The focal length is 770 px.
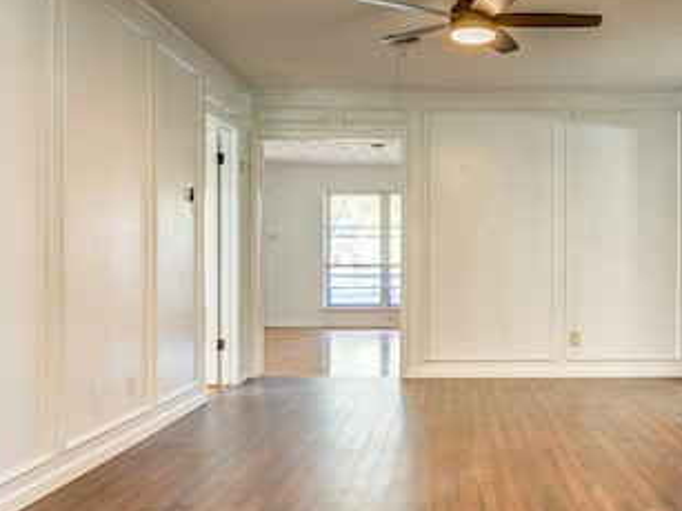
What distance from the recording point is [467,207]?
21.7 ft

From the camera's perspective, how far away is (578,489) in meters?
3.35

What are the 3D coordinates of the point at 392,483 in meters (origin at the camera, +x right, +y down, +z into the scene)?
(0.25, 1.04, 3.60)

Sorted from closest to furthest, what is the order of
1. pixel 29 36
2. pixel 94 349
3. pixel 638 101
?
pixel 29 36
pixel 94 349
pixel 638 101

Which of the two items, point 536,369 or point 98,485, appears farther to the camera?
point 536,369

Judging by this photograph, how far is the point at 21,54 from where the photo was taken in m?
3.41

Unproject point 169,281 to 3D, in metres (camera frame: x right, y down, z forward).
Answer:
(-1.04, 0.15, 5.09)

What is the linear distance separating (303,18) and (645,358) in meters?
4.12

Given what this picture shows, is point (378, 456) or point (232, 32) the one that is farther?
point (232, 32)

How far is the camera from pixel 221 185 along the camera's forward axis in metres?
6.41

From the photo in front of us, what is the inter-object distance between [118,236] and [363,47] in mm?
2059

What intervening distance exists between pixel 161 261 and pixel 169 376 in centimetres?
77

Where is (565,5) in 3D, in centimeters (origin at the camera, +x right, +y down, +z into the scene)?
(125, -141, 409)

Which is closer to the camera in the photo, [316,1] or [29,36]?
[29,36]

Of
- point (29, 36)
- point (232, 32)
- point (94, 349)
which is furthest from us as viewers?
point (232, 32)

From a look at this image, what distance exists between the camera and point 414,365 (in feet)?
21.9

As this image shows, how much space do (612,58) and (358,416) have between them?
10.1 ft

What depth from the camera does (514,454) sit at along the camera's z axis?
13.2ft

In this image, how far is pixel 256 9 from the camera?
4.48 meters

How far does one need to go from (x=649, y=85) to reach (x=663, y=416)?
112 inches

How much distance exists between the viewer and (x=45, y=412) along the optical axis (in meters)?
3.64

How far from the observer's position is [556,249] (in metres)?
6.51

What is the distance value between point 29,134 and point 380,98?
370 cm
